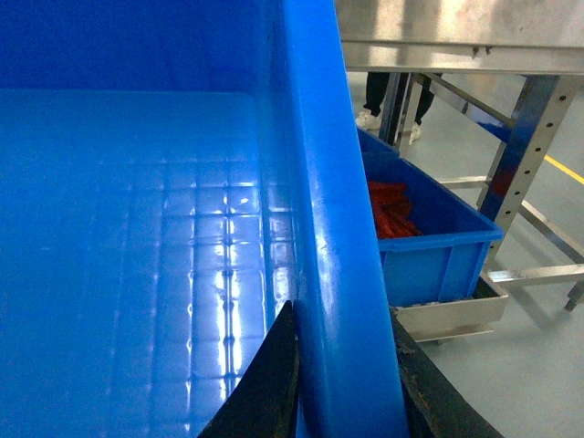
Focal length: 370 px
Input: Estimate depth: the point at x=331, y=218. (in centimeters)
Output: 8.1
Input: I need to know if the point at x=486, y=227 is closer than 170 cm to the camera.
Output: yes
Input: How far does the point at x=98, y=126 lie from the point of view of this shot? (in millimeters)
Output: 261
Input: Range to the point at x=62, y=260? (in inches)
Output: 8.8
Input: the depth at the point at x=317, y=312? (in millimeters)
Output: 72
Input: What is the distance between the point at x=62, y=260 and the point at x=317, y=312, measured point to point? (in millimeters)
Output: 213
